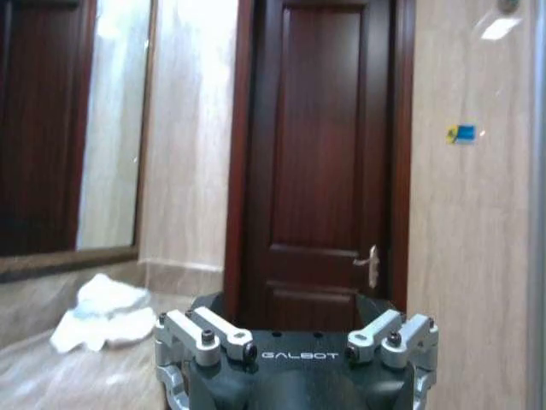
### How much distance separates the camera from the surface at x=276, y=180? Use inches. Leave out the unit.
56.7

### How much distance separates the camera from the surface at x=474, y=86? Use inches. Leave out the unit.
50.5

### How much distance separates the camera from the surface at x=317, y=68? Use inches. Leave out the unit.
57.5

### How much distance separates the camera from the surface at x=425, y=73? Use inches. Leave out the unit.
51.7

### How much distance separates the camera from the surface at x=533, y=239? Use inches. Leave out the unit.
47.0

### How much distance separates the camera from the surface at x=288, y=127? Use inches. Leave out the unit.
57.2

